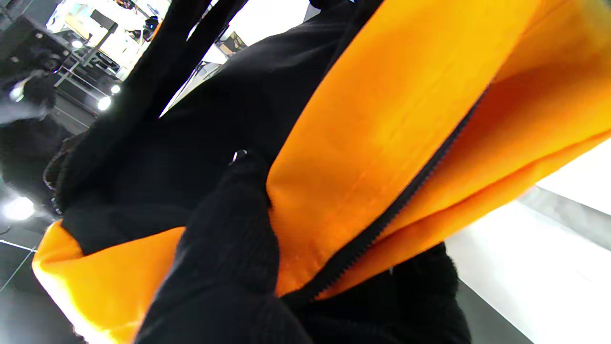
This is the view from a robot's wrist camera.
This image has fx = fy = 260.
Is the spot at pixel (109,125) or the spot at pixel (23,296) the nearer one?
I'd say the spot at pixel (109,125).

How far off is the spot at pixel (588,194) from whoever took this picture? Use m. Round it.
I'd say 0.29 m.

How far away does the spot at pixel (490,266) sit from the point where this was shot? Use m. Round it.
0.51 m from the camera.

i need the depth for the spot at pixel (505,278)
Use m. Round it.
Approximately 0.49 m.

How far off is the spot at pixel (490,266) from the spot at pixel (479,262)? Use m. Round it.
Straight line: 0.02 m.

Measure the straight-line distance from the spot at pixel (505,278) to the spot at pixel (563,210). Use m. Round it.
Somewhere around 0.16 m.

